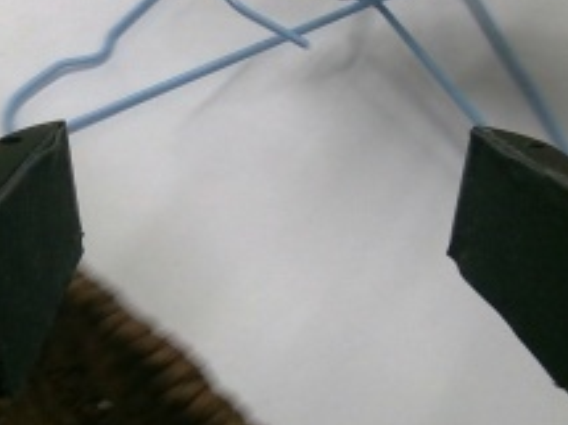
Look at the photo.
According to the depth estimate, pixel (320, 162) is 29.8 cm from the camera.
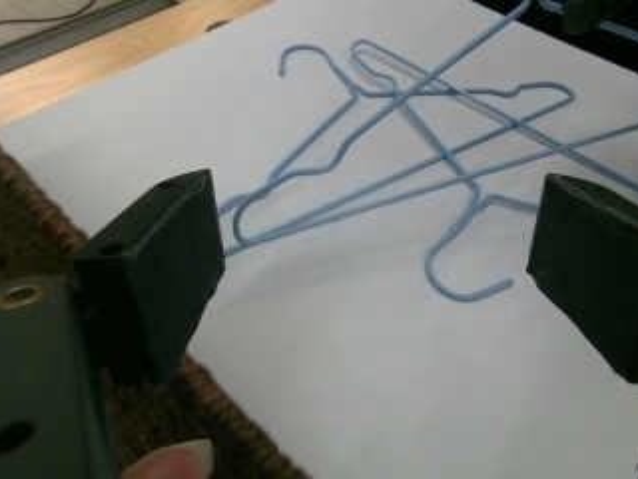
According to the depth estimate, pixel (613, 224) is 7.5 cm from the camera.
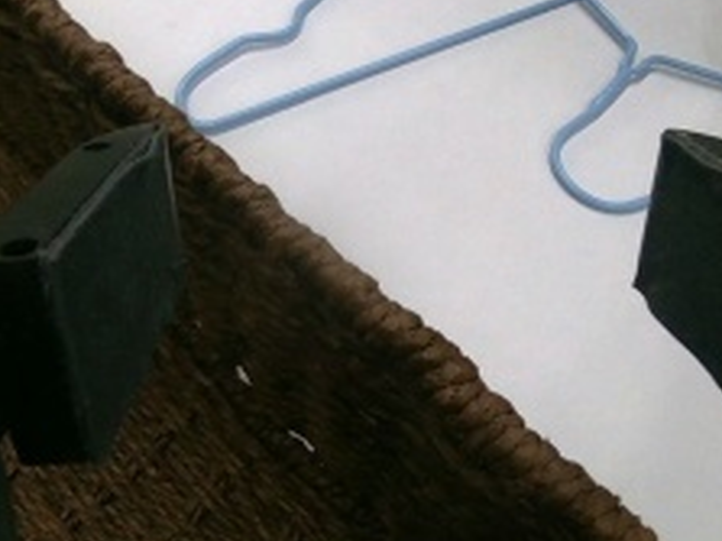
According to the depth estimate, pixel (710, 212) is 9.6 cm from the camera.
